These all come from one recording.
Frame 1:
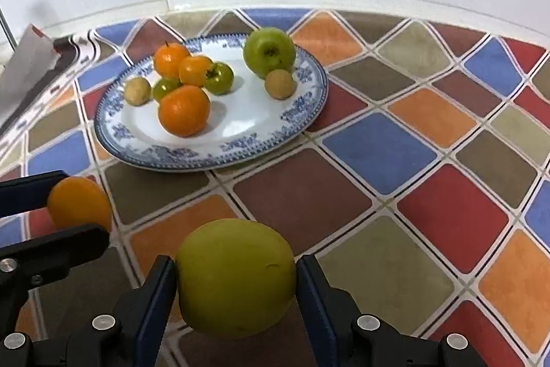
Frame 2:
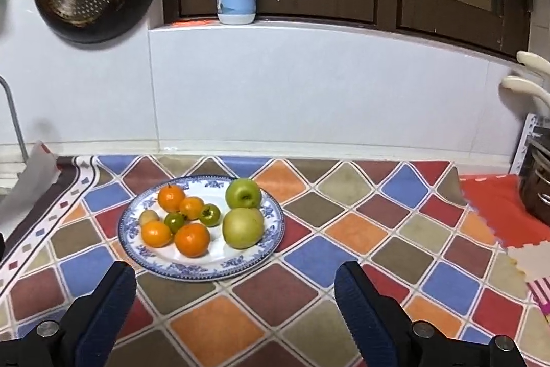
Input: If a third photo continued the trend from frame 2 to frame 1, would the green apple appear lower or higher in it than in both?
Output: higher
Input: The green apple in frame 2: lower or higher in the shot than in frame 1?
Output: lower
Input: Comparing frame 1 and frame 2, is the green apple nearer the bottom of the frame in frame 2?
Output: yes
